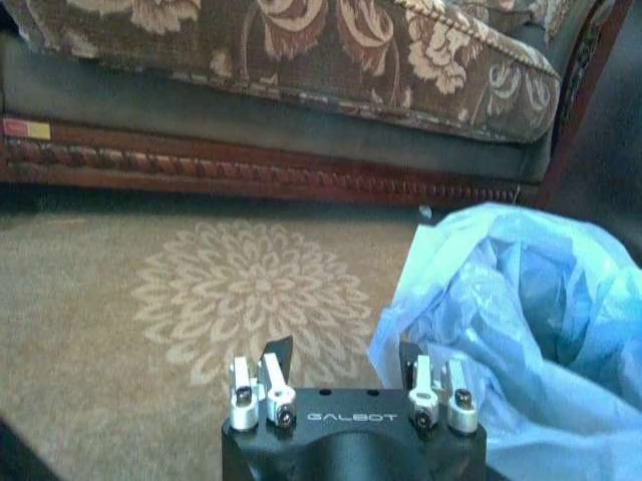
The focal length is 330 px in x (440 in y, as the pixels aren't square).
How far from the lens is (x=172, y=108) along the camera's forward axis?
1.970 feet

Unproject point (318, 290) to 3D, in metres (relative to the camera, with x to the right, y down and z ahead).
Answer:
(-0.015, 0.072, 0.672)

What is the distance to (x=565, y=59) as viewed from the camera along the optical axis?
105.4 centimetres

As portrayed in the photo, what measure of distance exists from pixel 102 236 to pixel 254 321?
1.080 ft

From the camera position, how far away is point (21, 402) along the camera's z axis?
369 millimetres

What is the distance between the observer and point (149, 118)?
0.594 m

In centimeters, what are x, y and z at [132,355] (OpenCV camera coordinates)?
(-26.8, 11.7, 45.1)

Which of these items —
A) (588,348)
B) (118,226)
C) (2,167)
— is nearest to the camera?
(588,348)

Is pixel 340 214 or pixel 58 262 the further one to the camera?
pixel 340 214

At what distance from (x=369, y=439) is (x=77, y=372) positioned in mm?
450

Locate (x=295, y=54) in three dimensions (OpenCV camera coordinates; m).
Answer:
(-0.055, -0.254, 0.586)

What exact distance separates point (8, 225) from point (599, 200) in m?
1.035

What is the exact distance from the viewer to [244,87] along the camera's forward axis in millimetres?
581

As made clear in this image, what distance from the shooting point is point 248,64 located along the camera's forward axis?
556mm

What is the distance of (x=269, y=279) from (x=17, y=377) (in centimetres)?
37.5

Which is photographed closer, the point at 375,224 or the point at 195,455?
the point at 195,455

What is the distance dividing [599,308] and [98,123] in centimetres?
71.6

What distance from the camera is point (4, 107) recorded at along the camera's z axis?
506 millimetres

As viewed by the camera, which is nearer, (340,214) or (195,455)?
(195,455)

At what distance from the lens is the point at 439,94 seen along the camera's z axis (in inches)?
29.60

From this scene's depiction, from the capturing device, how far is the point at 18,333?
43.2cm

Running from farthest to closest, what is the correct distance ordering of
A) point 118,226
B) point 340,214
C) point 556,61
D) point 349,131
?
point 556,61, point 340,214, point 349,131, point 118,226

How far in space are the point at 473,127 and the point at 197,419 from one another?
0.797 metres
